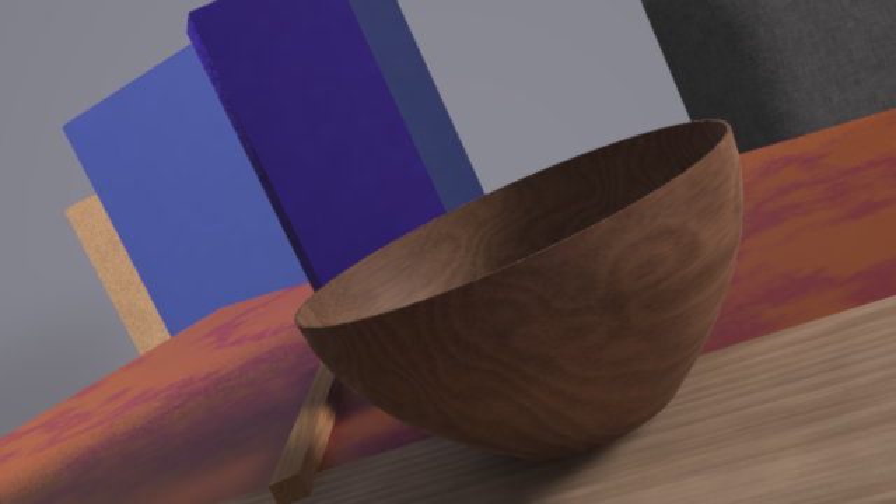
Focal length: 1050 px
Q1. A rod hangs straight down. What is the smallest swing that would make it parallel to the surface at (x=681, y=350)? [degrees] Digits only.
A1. 40

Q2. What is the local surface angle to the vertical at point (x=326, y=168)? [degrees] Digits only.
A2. 0

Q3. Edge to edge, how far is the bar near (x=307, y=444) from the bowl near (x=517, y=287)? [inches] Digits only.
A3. 2.7

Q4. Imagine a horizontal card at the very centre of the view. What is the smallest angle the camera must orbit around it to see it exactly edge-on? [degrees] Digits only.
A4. 9

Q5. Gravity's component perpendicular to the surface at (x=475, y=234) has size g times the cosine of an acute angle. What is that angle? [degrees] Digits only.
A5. 77

